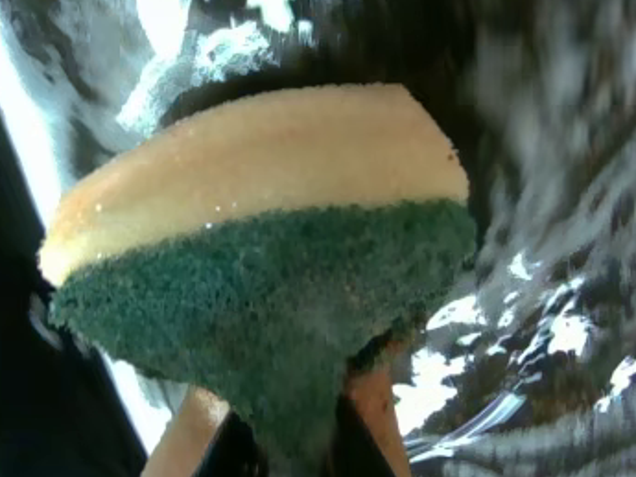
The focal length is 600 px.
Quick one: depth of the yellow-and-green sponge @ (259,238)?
0.071 meters
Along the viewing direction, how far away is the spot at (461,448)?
0.140 meters
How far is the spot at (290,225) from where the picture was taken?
0.071 meters
